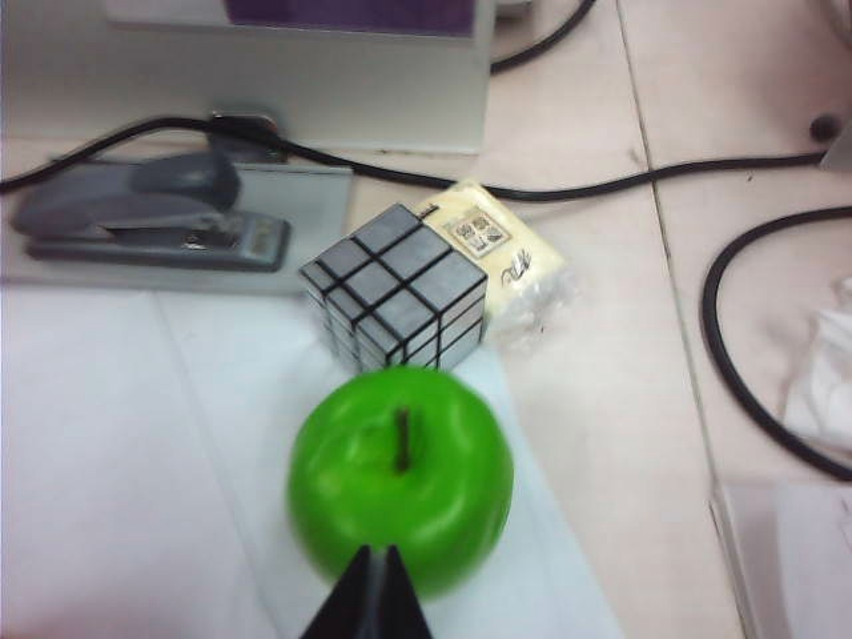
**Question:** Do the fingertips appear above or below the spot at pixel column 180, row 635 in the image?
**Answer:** above

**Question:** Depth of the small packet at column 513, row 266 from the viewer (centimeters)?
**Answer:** 28.8 centimeters

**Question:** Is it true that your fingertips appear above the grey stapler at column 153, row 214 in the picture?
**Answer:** no

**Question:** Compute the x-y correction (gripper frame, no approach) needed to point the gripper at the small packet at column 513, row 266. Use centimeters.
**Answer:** 4.3 centimeters right and 4.8 centimeters down

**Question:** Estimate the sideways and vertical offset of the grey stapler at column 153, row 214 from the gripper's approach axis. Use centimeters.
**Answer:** 13.0 centimeters left and 2.9 centimeters down

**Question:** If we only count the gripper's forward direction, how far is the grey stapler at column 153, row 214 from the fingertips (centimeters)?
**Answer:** 21.1 centimeters

